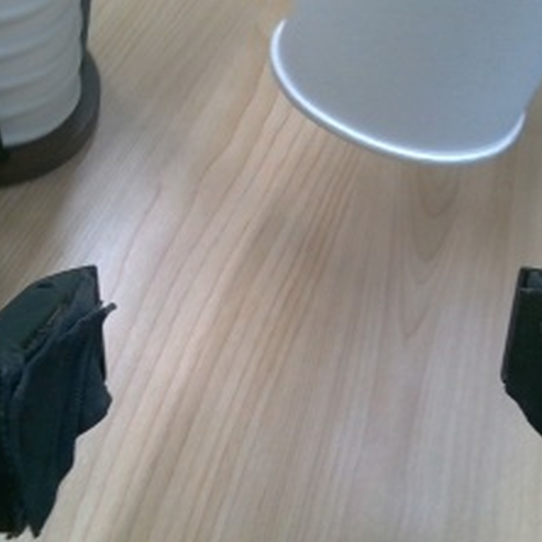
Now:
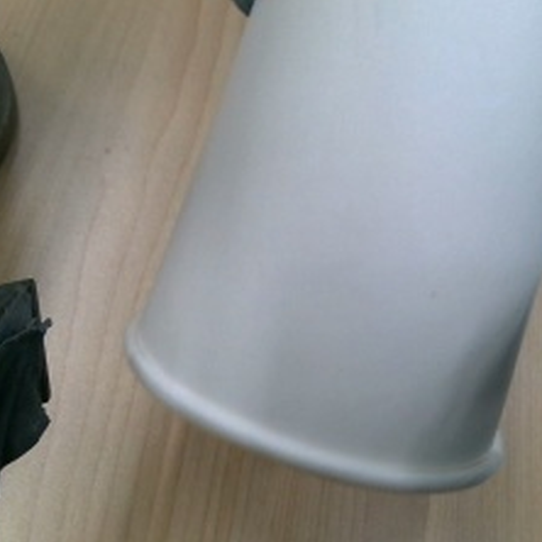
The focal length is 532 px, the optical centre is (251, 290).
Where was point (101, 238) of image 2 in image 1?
[150, 230]
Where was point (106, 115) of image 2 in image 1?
[171, 135]
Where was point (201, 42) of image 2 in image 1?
[259, 96]
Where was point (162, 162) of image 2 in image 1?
[212, 181]
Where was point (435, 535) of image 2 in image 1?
out of view
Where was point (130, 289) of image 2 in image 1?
[168, 276]
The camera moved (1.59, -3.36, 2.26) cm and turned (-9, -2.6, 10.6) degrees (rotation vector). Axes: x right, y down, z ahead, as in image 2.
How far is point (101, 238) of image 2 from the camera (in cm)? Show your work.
Match in image 1: (150, 230)
Lens distortion: small
With the camera's turn undone = (150, 230) rotated by (9, 2.6, -10.6) degrees = (155, 163)
Disparity in y = 163 - 238 = -75 px
Pixels from centre = 163 - 290 = -127 px
Depth = (focal length × move down - pixels from centre × move ahead) / disparity = (532 × (-3.36) - (-127) × 2.26) / (-75) = (-1787.52 - (-287.02)) / (-75) = -1500.5 / (-75) = 20.0 cm
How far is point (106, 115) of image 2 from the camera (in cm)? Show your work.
Match in image 1: (171, 135)
Lens distortion: small
With the camera's turn undone = (171, 135) rotated by (9, 2.6, -10.6) degrees = (155, 58)
Disparity in y = 58 - 115 = -57 px
Pixels from centre = 58 - 290 = -232 px
Depth = (focal length × move down - pixels from centre × move ahead) / disparity = (532 × (-3.36) - (-232) × 2.26) / (-57) = (-1787.52 - (-524.32)) / (-57) = -1263.2 / (-57) = 22.2 cm
